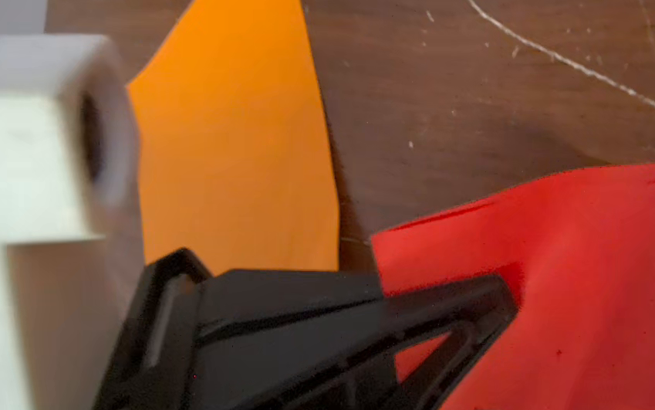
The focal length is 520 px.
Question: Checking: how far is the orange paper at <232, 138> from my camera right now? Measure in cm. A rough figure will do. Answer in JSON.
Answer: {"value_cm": 29}

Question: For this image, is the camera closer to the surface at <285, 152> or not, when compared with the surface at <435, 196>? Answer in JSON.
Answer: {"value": false}

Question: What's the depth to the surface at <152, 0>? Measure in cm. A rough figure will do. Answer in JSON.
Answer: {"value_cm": 38}

